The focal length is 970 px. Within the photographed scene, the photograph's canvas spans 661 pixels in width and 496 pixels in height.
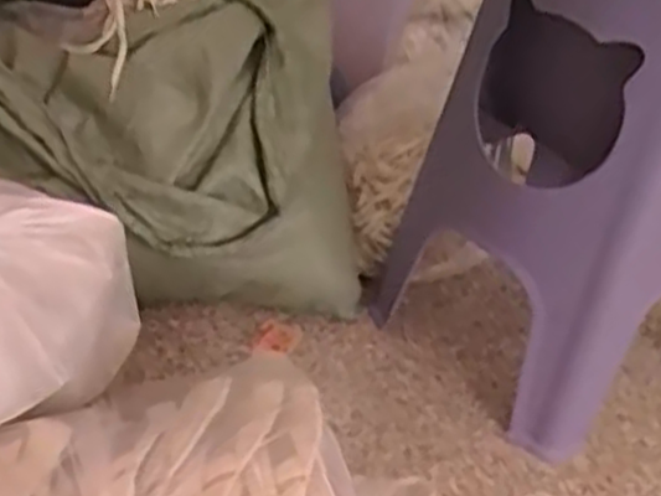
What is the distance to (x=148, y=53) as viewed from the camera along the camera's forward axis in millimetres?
1109

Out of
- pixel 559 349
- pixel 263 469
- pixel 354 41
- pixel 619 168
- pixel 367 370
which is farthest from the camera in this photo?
pixel 354 41

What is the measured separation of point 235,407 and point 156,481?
0.340 feet

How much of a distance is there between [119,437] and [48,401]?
0.070 metres

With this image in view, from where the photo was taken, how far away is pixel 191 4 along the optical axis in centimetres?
113.3

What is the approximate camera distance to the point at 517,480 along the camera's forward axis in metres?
1.155

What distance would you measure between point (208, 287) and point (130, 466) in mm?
466

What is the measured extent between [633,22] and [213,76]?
46.7 centimetres

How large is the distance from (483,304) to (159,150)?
0.535 m

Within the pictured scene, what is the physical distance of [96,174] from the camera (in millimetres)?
1098

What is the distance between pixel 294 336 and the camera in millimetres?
1275

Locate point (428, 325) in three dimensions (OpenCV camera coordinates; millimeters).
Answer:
(132, 105, 1320)

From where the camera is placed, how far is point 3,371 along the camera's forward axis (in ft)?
2.603

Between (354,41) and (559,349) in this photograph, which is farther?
(354,41)

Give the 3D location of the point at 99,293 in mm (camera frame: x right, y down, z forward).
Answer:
(-206, 40, 857)

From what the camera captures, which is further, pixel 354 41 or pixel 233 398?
pixel 354 41

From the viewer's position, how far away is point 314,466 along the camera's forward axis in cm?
81.6

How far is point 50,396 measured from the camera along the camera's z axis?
835 millimetres

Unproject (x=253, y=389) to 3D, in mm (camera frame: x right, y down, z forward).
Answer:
(-70, 129, 876)

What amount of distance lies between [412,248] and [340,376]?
0.608 ft

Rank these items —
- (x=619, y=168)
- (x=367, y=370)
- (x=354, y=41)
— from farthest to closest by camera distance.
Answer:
(x=354, y=41)
(x=367, y=370)
(x=619, y=168)

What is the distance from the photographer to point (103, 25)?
3.708ft

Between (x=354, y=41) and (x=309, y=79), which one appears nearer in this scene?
(x=309, y=79)
